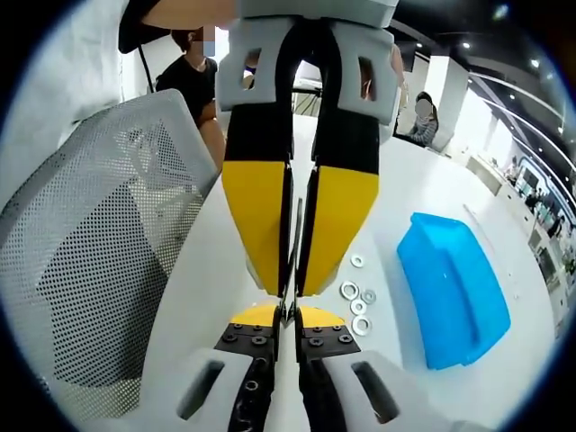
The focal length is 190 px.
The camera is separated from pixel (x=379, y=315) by 14.5 cm.
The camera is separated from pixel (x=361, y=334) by 13.1 cm.
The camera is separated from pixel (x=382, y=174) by 36.1 cm.
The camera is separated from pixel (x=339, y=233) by 6.0 cm.
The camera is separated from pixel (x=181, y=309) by 12.9 cm.
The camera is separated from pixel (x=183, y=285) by 14.5 cm.
